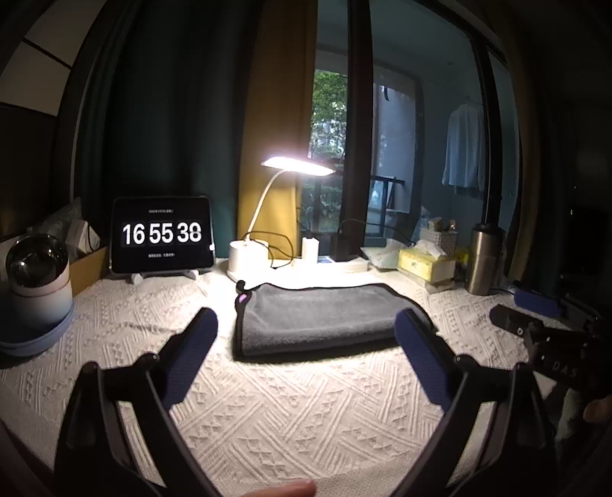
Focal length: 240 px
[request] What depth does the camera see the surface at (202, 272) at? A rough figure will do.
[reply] about 49 cm
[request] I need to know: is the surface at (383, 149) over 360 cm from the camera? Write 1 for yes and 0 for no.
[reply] 0
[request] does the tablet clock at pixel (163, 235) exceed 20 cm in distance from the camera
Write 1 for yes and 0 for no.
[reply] 1
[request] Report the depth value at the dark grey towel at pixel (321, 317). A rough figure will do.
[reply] about 35 cm
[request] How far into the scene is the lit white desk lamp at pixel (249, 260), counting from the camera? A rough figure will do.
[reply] about 50 cm
